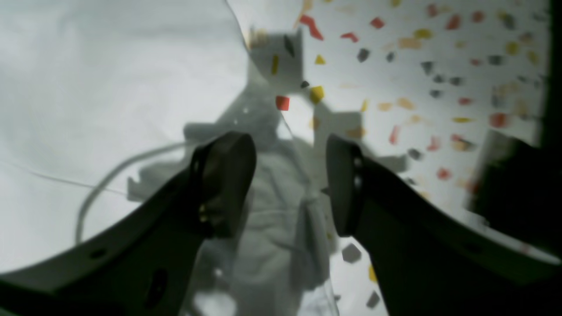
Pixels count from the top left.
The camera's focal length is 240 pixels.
Can you tell me whether pixel (543, 108) or pixel (55, 188) is closer to the camera?
Answer:
pixel (55, 188)
Can you tell me whether pixel (59, 162) or pixel (405, 61) is closer to the camera?
Answer:
pixel (59, 162)
What's the distance to pixel (360, 287) from the camera position in inches?
Answer:
about 6.5 inches
What is the Euclidean distance between pixel (402, 128) and pixel (543, 108) in inches?
Answer:
about 4.4 inches
